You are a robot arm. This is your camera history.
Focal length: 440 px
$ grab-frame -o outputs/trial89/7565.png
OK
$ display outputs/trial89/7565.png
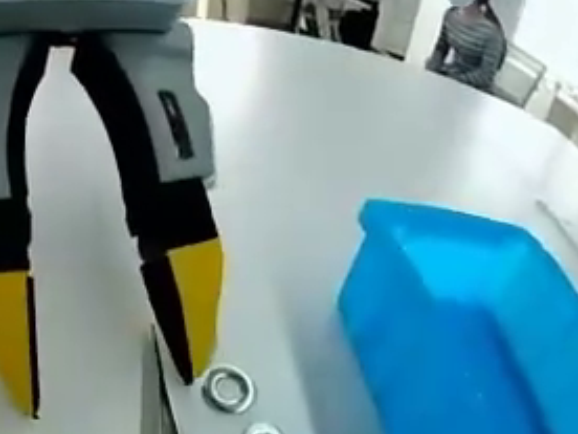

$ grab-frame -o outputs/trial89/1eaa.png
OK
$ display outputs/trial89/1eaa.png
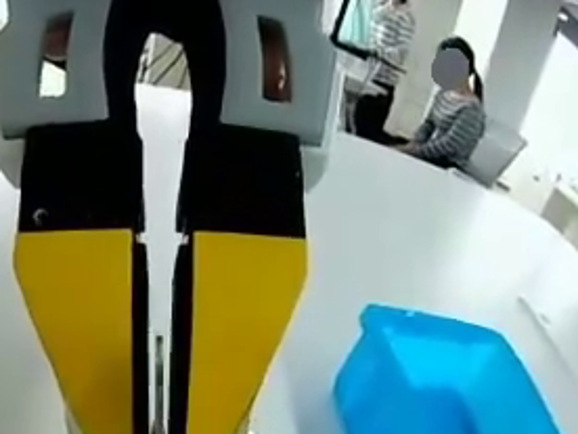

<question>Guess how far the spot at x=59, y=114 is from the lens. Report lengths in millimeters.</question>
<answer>75</answer>
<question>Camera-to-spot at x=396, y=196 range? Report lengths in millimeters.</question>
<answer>609</answer>
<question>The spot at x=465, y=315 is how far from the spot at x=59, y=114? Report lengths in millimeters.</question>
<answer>391</answer>
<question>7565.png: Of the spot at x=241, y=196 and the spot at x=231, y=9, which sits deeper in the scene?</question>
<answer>spot at x=231, y=9</answer>
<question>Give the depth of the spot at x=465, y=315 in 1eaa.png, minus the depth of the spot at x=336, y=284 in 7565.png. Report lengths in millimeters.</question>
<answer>170</answer>
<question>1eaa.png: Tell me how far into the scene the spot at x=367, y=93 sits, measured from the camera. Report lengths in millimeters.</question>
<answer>2359</answer>
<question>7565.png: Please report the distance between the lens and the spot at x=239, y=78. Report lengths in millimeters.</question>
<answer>445</answer>
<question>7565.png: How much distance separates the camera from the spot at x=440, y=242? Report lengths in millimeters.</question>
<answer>202</answer>
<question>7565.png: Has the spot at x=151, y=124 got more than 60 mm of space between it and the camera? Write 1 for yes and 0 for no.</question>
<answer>1</answer>
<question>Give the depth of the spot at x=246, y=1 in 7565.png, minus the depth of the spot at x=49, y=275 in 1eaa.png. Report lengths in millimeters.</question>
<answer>2555</answer>
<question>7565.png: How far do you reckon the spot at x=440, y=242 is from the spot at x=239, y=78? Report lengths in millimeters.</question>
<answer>309</answer>
